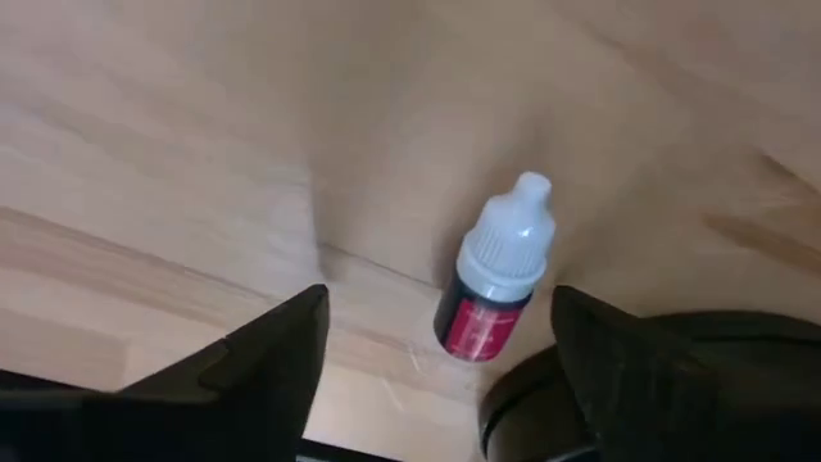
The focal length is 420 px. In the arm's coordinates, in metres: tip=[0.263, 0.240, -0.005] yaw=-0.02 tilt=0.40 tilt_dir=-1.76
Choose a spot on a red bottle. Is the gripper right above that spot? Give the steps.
Red bottle: at (495, 285)
Going straight down, the gripper lands at: (449, 298)
Error right in the picture: about 0.007 m
Error up in the picture: about 0.025 m
Picture right, in the arm's axes = (cos(yaw), sin(yaw)) = (cos(-0.02), sin(-0.02)) = (1.000, -0.020)
Picture up, in the arm's axes = (-sin(yaw), cos(yaw)) = (0.020, 1.000)
Move = error right * picture right + error up * picture up = 0.007 * (1.000, -0.020) + 0.025 * (0.020, 1.000) = (0.007, 0.025) m
New position = tip + move = (0.263, 0.240) + (0.007, 0.025) = (0.270, 0.265) m
Distance to move = sqrt(0.007^2 + 0.025^2) = 0.026 m
Lined up (within 0.02 m)? 0.026 >= 0.02, so no
